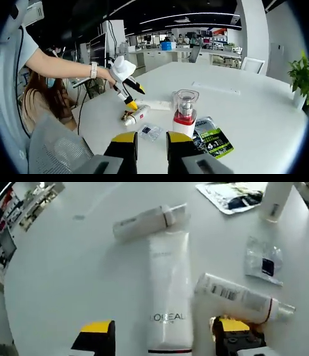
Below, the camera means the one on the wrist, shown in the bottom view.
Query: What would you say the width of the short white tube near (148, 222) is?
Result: 3.6cm
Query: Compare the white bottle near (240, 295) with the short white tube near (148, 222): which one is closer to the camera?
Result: the white bottle
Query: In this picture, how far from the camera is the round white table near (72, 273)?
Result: 20.1cm
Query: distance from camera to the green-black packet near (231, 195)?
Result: 22.1cm
